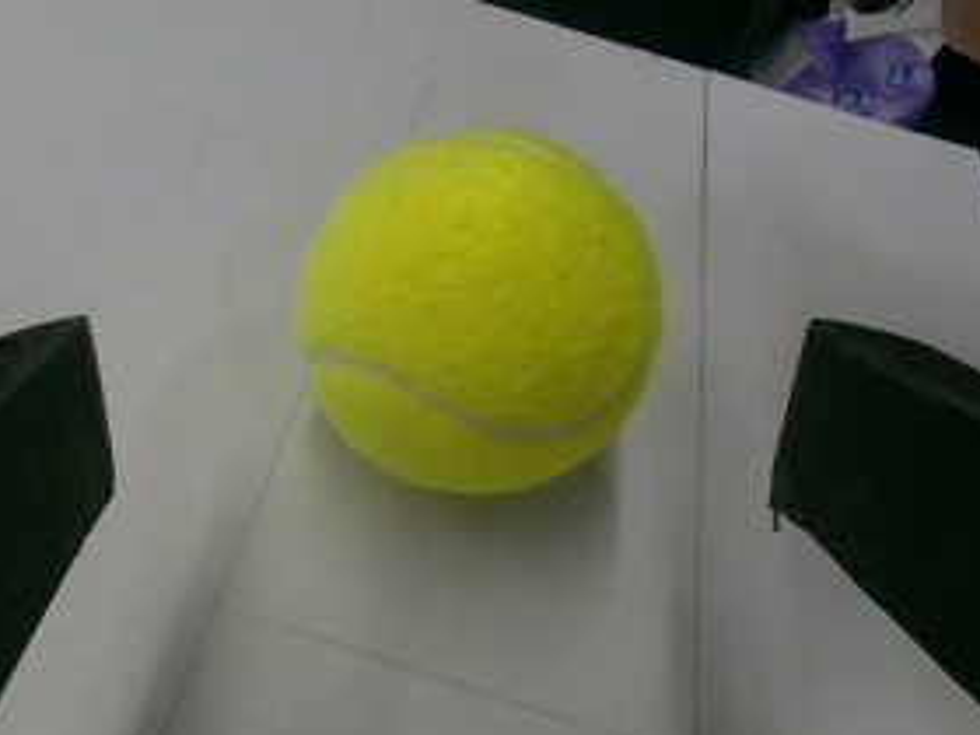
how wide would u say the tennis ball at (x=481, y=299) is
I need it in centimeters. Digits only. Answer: 6.1
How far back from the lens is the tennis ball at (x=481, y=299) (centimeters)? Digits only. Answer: 11.4
